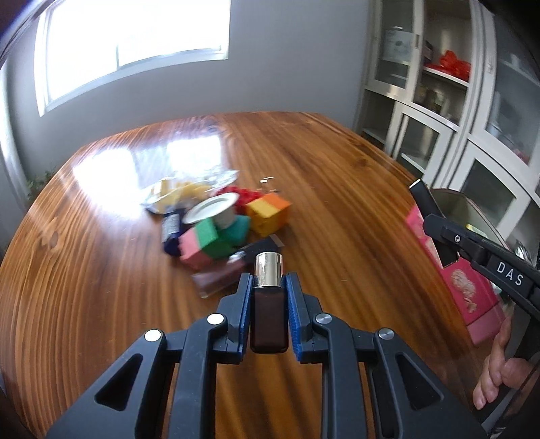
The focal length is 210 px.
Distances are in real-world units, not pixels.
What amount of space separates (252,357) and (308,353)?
0.336 ft

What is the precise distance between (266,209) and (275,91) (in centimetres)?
118.1

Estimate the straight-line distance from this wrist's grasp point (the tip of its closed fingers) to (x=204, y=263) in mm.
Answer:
79

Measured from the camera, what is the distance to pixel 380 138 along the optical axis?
1236 mm

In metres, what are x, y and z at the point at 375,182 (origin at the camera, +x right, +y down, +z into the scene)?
(0.207, -0.082, 0.350)

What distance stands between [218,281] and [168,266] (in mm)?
67

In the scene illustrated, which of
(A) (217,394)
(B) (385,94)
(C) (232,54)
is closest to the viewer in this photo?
(A) (217,394)

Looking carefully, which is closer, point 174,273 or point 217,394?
point 217,394

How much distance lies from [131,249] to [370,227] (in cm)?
31.2

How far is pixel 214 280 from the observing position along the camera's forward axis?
17.4cm

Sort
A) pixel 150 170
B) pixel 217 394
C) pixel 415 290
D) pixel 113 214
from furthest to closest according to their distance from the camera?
pixel 150 170, pixel 113 214, pixel 415 290, pixel 217 394

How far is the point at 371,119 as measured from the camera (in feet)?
4.268

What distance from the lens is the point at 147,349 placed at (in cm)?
5.4

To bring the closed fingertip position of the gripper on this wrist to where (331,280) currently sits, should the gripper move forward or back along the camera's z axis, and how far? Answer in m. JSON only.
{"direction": "forward", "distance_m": 0.069}

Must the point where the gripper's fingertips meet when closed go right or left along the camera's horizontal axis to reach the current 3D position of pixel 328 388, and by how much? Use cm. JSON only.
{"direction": "right", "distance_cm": 1.9}

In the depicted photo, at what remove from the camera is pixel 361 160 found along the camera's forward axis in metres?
0.418

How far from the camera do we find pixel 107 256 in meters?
0.199

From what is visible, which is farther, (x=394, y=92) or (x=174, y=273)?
(x=394, y=92)

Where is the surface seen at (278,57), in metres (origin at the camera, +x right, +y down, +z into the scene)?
(0.070, -0.999, 0.928)

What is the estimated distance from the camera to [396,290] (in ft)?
0.618

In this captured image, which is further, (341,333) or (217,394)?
(217,394)

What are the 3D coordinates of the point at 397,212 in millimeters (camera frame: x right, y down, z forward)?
(214, -21, 289)

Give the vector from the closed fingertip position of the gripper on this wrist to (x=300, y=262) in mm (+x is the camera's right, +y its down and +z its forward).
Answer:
(37, 5, 84)

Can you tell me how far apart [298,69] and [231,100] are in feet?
1.537

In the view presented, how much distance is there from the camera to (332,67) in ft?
3.359

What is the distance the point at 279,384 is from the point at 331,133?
1.982 ft

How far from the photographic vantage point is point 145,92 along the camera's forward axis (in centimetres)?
85.6
